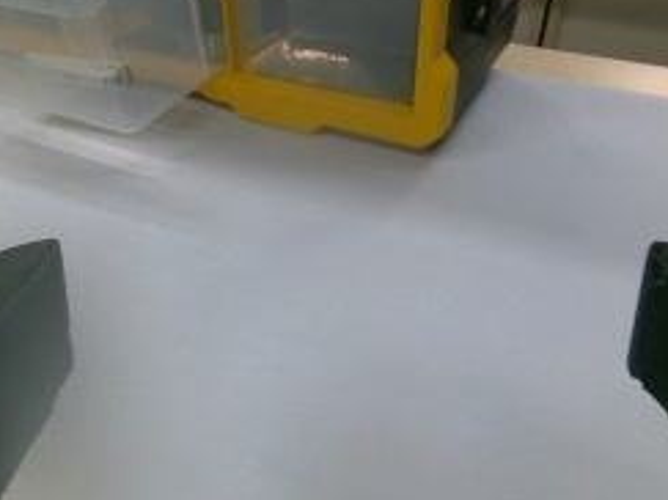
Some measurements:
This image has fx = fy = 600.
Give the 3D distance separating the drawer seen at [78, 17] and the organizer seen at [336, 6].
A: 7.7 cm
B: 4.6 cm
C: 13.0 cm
C
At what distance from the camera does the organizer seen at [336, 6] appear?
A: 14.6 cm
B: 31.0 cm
B
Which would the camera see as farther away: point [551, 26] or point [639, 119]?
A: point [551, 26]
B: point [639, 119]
A
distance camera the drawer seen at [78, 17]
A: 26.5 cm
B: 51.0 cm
A
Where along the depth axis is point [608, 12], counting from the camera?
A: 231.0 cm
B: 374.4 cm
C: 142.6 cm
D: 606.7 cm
C
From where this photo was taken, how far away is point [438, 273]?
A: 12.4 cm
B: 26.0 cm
B
